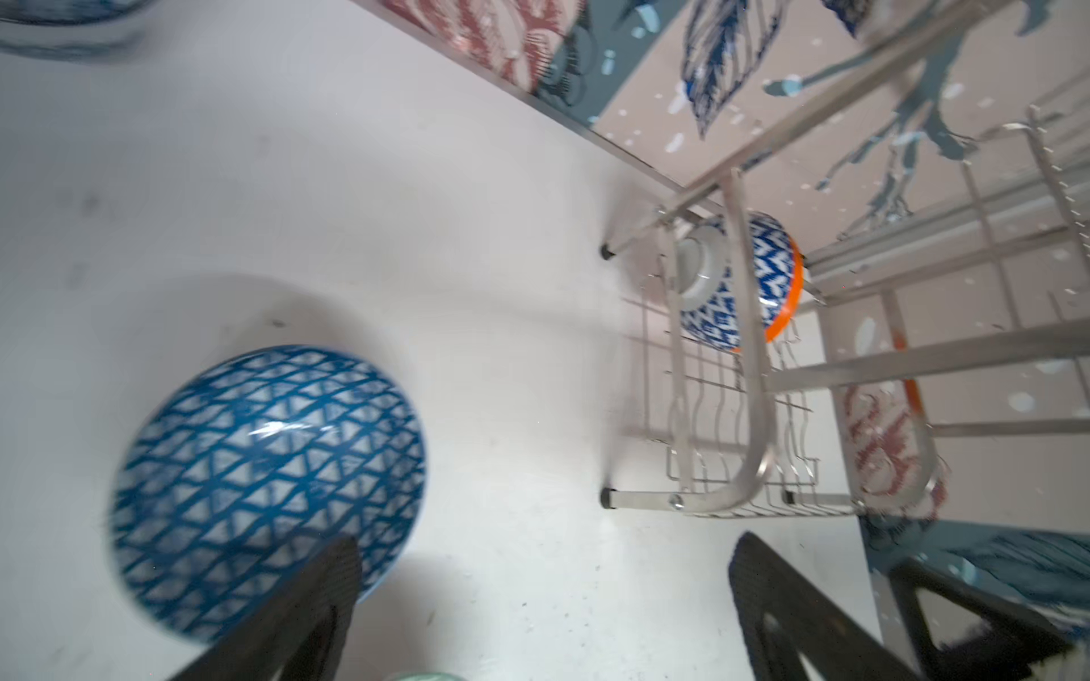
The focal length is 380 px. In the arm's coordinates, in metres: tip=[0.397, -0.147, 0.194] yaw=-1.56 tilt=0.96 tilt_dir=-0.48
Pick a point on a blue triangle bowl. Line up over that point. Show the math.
Blue triangle bowl: pixel (265, 461)
Spot straight below the gripper: (392, 513)
Offset right in the image ≈ -0.060 m
Offset up in the image ≈ 0.025 m
Image right, in the arm's axes = (cos(yaw), sin(yaw)) = (cos(-1.56), sin(-1.56)) = (0.011, -1.000)
Image up, in the arm's axes = (-sin(yaw), cos(yaw)) = (1.000, 0.011)
Move = offset right · image right + offset up · image up = -0.060 · (0.011, -1.000) + 0.025 · (1.000, 0.011) = (0.024, 0.060) m
Target = tip + move = (0.397, -0.147) + (0.024, 0.060) = (0.421, -0.087) m
Length of the move = √(0.024² + 0.060²) = 0.065 m
Already lined up (within 0.02 m)? 0.065 ≥ 0.02, so no
